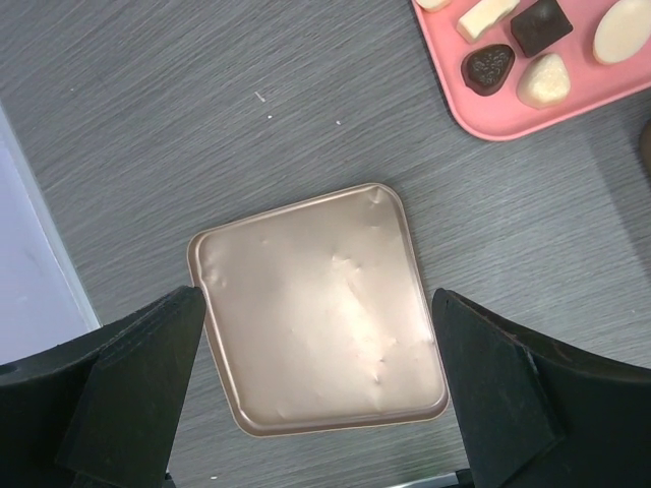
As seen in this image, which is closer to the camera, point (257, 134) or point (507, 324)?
point (507, 324)

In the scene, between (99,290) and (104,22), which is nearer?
(104,22)

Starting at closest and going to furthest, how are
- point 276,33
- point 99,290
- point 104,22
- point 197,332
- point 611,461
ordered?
1. point 611,461
2. point 197,332
3. point 276,33
4. point 104,22
5. point 99,290

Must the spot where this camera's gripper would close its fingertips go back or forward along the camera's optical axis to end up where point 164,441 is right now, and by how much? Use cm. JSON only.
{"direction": "back", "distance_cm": 3.6}

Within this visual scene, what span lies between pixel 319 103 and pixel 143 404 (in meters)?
0.253

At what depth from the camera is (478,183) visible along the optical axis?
11.00 inches

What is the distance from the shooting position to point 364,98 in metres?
0.292

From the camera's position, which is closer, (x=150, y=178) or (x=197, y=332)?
(x=197, y=332)

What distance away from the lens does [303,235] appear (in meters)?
0.318

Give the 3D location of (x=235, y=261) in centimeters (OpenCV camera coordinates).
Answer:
(-7.7, 1.3, 33.8)

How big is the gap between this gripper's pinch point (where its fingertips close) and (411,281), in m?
0.165

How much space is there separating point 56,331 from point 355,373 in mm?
318

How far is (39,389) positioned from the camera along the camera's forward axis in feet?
0.207

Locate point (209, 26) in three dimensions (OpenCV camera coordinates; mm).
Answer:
(-94, -175, 316)

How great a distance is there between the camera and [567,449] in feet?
0.228

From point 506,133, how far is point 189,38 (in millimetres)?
256

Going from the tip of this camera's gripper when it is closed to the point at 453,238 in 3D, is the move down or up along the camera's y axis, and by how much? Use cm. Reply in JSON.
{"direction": "up", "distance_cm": 2.4}

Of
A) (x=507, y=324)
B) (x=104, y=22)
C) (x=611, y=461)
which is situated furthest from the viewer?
(x=104, y=22)

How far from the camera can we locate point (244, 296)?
1.115 feet

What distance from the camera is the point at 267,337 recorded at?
34.0 centimetres

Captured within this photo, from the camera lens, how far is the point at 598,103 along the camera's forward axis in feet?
0.791

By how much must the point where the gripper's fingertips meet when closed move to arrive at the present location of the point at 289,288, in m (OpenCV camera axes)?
(-0.027, 0.016, 0.178)

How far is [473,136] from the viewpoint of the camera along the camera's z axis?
27.6 centimetres

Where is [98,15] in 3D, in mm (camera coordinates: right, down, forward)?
(-197, -199, 341)

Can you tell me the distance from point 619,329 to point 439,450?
15.9 cm

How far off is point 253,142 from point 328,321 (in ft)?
0.510
